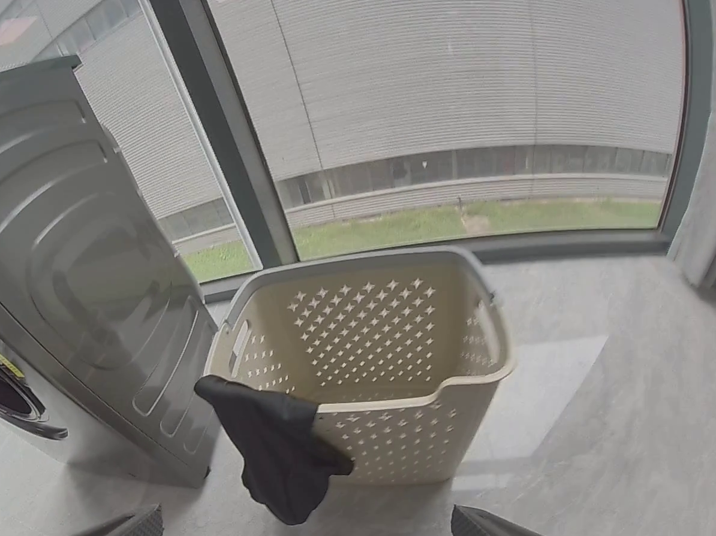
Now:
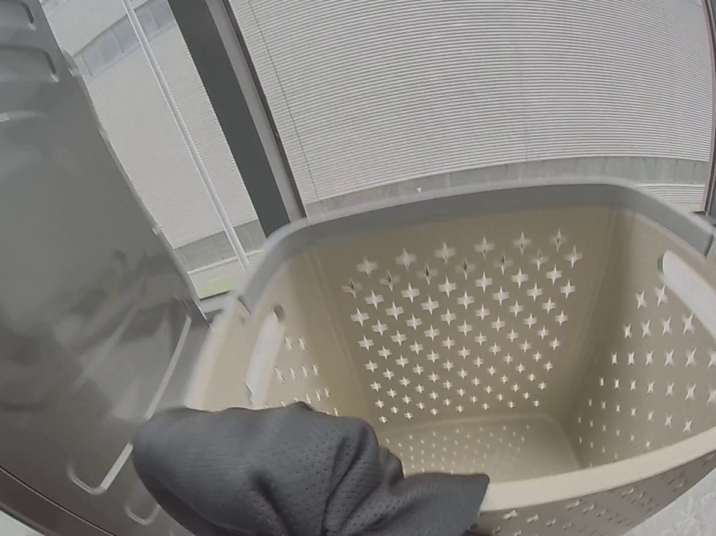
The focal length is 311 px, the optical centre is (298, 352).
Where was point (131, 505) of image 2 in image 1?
[163, 424]
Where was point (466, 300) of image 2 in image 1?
[362, 314]
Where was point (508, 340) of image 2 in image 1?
[395, 338]
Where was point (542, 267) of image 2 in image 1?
[409, 297]
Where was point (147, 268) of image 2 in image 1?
[172, 290]
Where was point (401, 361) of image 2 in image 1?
[328, 347]
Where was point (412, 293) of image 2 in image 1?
[328, 310]
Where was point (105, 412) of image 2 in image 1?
[151, 372]
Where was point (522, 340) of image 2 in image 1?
[405, 338]
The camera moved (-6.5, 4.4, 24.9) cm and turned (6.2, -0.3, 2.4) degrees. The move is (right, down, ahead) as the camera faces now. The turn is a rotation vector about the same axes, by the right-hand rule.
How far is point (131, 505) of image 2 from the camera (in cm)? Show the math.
Match in image 1: (163, 424)
Lens distortion: too large to triangulate
Estimated depth ~ 29.7 cm
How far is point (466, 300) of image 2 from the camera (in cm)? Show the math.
Match in image 1: (362, 314)
Lens distortion: too large to triangulate
Estimated depth ~ 31.2 cm
